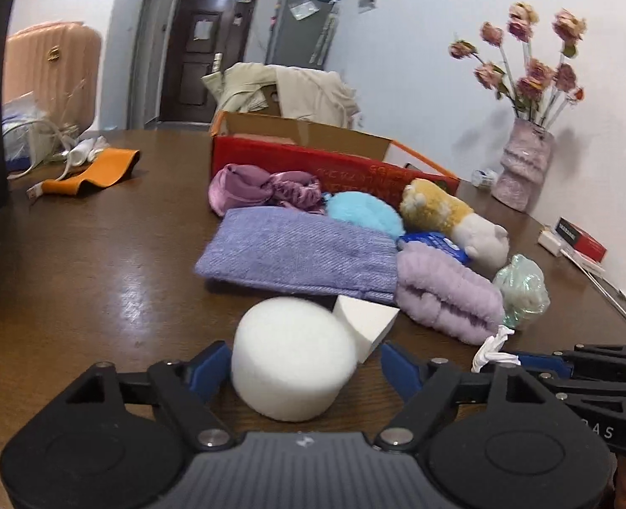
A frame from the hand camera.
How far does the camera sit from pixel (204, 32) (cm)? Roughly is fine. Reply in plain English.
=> Judging by eye, pixel (204, 32) is 352 centimeters from the camera.
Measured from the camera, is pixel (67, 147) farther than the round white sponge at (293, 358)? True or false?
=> true
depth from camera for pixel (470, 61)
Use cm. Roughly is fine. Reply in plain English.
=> Pixel (470, 61) sits 95 centimeters from the camera.
